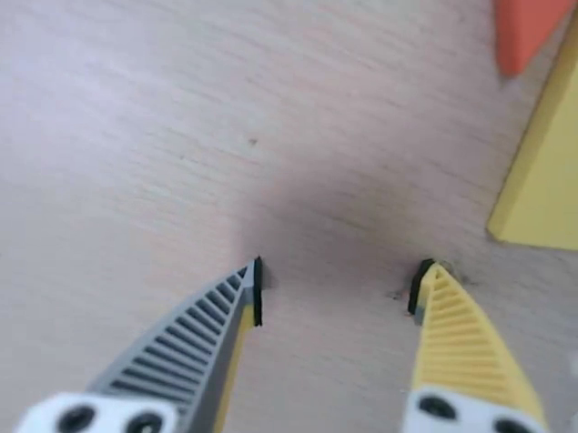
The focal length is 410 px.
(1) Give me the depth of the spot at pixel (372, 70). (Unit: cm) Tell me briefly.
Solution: The spot at pixel (372, 70) sits 8.7 cm from the camera.
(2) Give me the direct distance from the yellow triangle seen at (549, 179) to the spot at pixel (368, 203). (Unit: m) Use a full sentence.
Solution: Between the yellow triangle seen at (549, 179) and the spot at pixel (368, 203), the distance is 0.040 m.
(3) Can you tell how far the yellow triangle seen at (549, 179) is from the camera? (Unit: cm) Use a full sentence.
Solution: The distance between the lens and the yellow triangle seen at (549, 179) is 9.5 cm.
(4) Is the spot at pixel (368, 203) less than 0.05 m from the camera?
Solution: no
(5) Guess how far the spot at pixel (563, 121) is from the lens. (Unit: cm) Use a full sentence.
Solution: Along the camera's viewing axis, the spot at pixel (563, 121) is 8.8 cm out.
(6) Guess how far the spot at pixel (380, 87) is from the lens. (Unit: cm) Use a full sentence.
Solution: Along the camera's viewing axis, the spot at pixel (380, 87) is 8.9 cm out.
